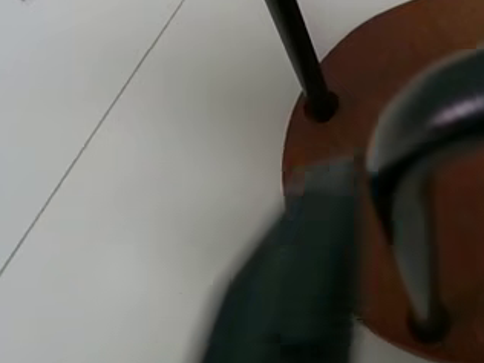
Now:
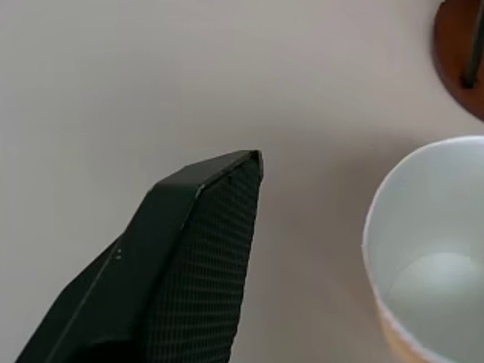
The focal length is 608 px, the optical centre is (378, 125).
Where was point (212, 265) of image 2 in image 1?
on the gripper
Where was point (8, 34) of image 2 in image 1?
[206, 70]
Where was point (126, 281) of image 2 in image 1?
on the gripper
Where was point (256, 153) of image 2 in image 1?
on the gripper
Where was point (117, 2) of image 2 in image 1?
out of view
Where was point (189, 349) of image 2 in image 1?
on the gripper
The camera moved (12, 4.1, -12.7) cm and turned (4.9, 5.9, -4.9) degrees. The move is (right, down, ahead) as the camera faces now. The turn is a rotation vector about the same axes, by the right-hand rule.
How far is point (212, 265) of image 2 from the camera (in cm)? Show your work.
Same point in image 1: it moves with the camera, so can't triangulate
Depth by eye ≈ 7.9 cm
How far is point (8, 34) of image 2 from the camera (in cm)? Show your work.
Same point in image 1: (206, 70)
Lens distortion: too large to triangulate
Depth by eye ≈ 31.1 cm
